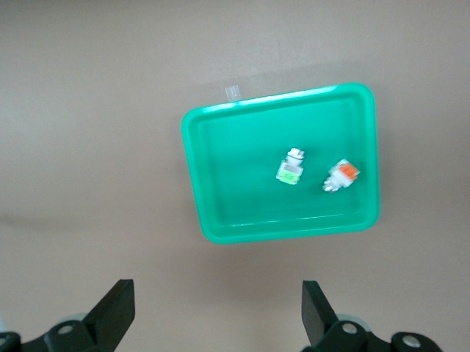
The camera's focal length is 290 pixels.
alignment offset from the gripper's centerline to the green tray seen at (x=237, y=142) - right: 0.4 inches and up: 3.8 inches
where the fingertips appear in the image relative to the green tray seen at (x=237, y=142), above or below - below
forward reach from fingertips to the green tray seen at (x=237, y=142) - 14.8 inches
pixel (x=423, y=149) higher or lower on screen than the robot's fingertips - higher
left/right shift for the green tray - right: 0.4 inches
